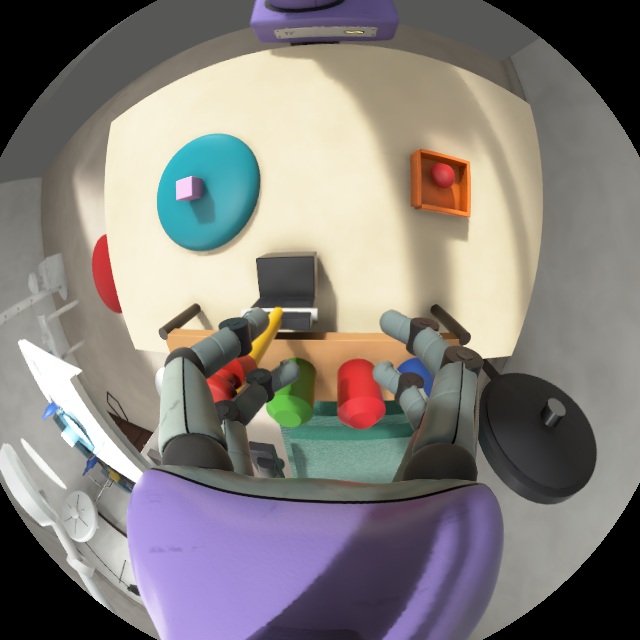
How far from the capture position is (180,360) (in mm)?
68

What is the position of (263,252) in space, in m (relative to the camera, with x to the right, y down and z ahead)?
(-0.101, -0.120, 0.364)

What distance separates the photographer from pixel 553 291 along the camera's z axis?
2.614 ft

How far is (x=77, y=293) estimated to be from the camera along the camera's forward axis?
1.377m

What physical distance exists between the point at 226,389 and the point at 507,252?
53.4 cm

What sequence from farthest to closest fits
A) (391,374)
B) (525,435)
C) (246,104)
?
(525,435) > (246,104) > (391,374)

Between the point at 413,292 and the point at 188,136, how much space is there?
1.805 feet

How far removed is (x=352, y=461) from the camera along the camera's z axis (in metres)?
0.888

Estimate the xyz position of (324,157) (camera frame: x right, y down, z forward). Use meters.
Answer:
(0.007, -0.270, 0.289)

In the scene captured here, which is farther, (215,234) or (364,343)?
(215,234)

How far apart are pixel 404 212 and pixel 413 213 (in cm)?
1.7

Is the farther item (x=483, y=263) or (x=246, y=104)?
(x=483, y=263)

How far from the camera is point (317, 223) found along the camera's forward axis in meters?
0.339

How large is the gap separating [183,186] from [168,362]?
13.60 inches

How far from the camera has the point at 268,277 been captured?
32.2 centimetres

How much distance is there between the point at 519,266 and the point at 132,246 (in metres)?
0.903

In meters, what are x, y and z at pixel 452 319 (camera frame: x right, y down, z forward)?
(0.225, -0.001, 0.320)

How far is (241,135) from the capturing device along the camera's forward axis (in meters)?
0.269

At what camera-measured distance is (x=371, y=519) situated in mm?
21

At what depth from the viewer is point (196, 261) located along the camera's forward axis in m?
0.374

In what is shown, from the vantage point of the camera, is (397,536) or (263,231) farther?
(263,231)

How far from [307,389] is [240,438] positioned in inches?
7.21

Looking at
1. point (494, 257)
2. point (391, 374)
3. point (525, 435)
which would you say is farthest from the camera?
point (525, 435)
